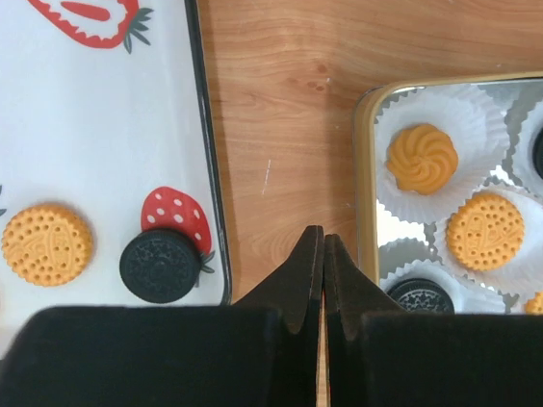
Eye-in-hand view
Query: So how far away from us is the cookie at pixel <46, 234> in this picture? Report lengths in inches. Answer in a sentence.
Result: In camera coordinates, the cookie at pixel <46, 234> has a depth of 9.3 inches.
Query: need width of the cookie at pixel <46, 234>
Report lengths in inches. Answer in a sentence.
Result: The real width of the cookie at pixel <46, 234> is roughly 1.9 inches.
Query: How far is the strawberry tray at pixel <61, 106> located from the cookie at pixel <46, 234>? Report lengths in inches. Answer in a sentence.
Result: Going straight from the strawberry tray at pixel <61, 106> to the cookie at pixel <46, 234> covers 2.9 inches.
